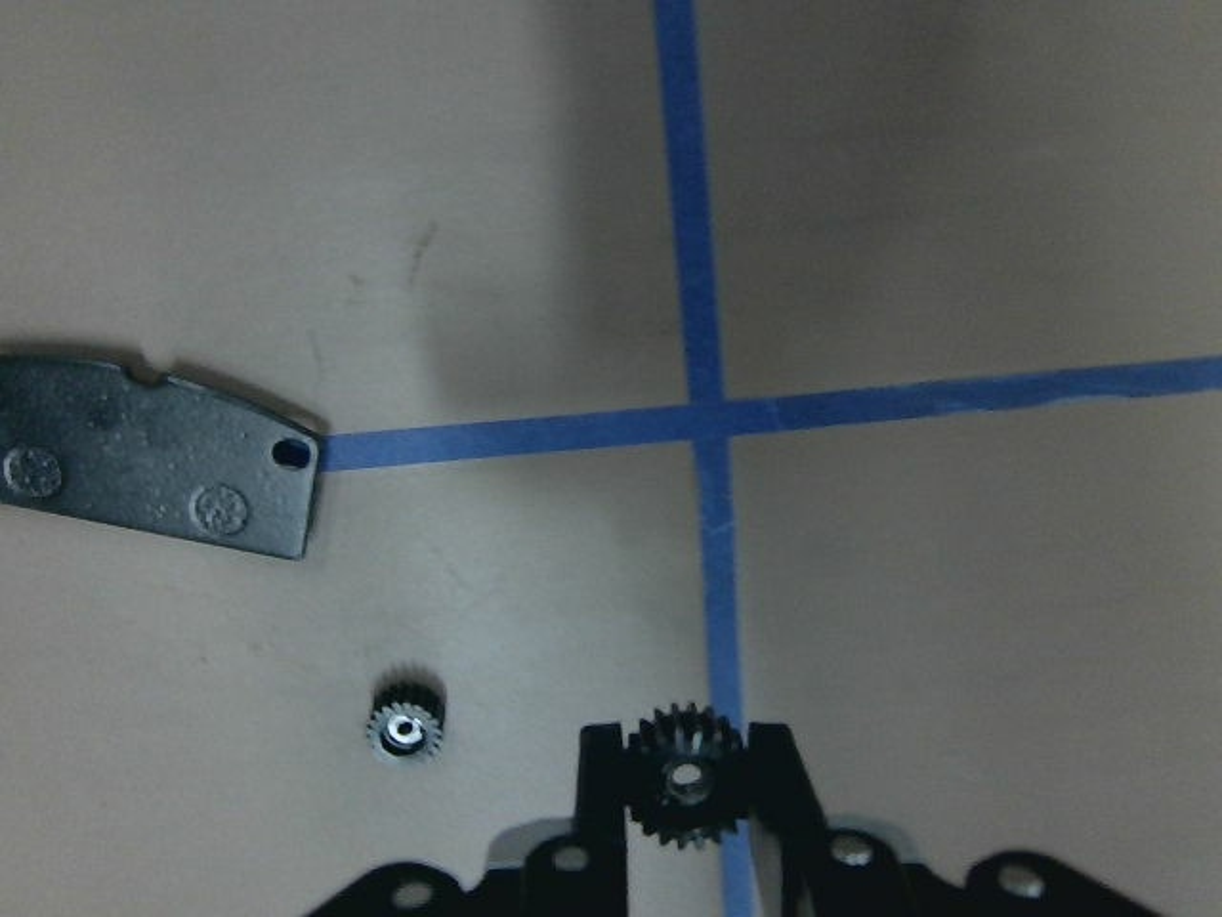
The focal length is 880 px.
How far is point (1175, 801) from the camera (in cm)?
25.5
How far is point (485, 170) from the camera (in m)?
0.199
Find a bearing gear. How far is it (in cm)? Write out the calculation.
Position in the image: (684, 753)
Edges: (682, 710), (690, 841)
Size in pixels = √((690 − 682)² + (841 − 710)²) = 131 px
Real size ≈ 2.1 cm
Depth = focal length × real size ÷ size in pixels = 880 × 2.1 ÷ 131 = 14.1 cm
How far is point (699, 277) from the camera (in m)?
0.209
